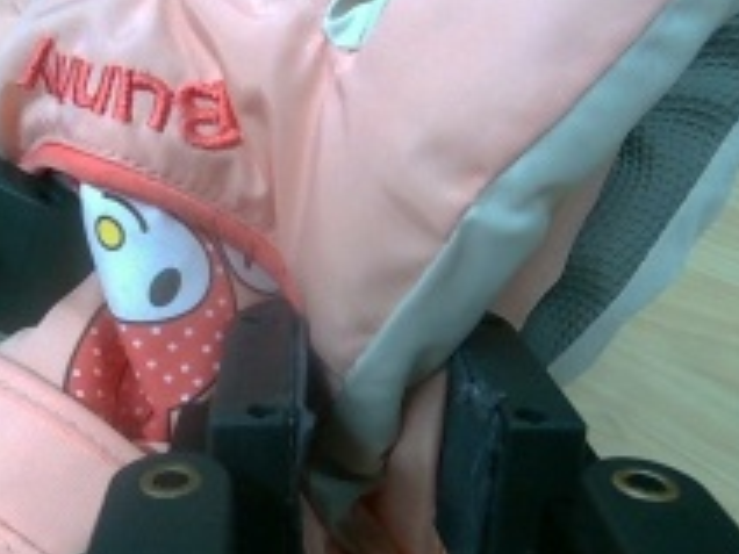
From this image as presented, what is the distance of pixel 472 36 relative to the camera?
82 mm

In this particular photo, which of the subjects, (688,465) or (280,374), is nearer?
(280,374)

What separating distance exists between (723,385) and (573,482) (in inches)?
11.43

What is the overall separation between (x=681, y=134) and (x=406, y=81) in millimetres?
67

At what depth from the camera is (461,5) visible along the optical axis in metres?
0.084

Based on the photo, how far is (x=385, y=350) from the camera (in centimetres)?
9.2

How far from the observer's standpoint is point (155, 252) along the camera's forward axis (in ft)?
0.295

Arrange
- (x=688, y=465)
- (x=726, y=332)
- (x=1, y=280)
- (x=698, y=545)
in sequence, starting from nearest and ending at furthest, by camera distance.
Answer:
1. (x=698, y=545)
2. (x=1, y=280)
3. (x=688, y=465)
4. (x=726, y=332)

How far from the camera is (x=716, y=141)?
0.131 m

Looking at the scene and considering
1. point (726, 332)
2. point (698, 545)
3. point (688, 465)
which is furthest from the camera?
point (726, 332)

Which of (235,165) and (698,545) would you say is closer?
(698,545)

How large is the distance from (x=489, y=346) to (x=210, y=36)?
0.050 m

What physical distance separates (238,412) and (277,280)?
0.093ft

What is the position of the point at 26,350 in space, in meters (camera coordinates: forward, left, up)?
(0.090, 0.043, -0.009)

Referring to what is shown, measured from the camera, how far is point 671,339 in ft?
1.167

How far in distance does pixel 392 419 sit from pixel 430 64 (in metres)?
0.043

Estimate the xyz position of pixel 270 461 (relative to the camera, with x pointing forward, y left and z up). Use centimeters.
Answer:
(7.2, 1.0, -1.8)

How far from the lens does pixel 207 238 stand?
93mm

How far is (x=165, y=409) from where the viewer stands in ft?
0.300

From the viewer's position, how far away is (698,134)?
132 mm

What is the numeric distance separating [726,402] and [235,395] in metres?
0.302

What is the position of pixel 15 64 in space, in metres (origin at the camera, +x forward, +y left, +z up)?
(0.091, 0.044, 0.026)
